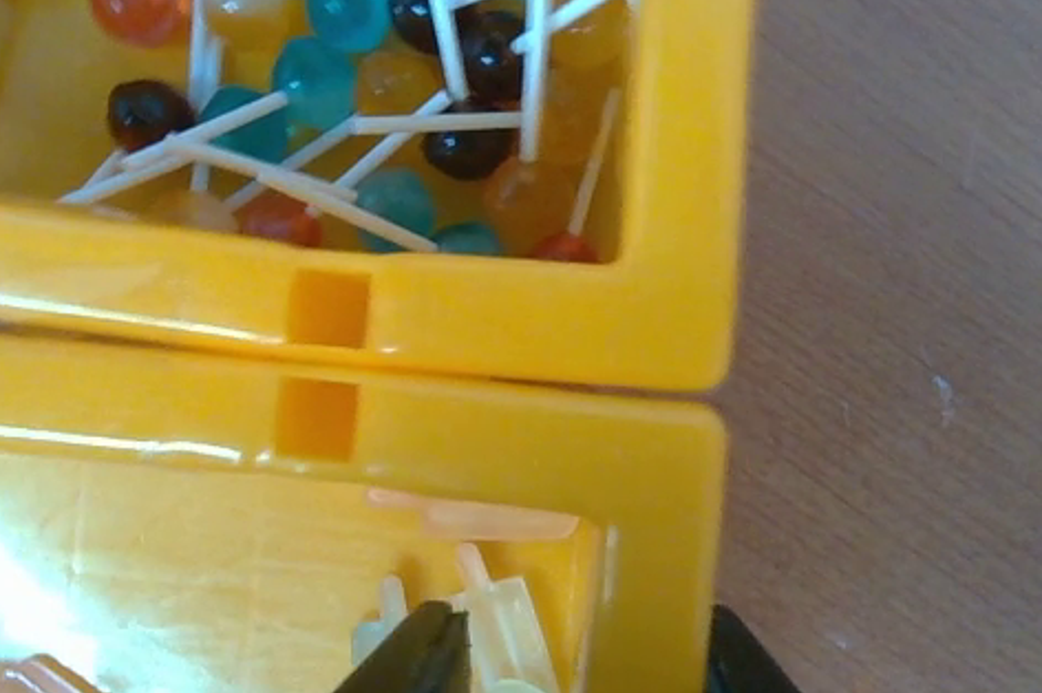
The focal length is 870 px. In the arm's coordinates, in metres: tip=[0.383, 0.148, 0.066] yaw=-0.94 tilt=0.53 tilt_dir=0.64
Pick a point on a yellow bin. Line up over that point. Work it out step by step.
Yellow bin: pixel (641, 321)
Spot straight below the gripper: (580, 653)
Error right in the image ~ 0.005 m
Error up in the image ~ 0.034 m
Image right, in the arm's axes = (cos(yaw), sin(yaw)) = (cos(-0.94), sin(-0.94)) = (0.590, -0.808)
Image up, in the arm's axes = (-sin(yaw), cos(yaw)) = (0.808, 0.590)
Move = error right * image right + error up * image up = 0.005 * (0.590, -0.808) + 0.034 * (0.808, 0.590) = (0.030, 0.016) m
New position = tip + move = (0.383, 0.148) + (0.030, 0.016) = (0.413, 0.164) m
Length of the move = sqrt(0.030**2 + 0.016**2) = 0.034 m
Lined up before moving (within 0.02 m)? 0.034 >= 0.02, so no
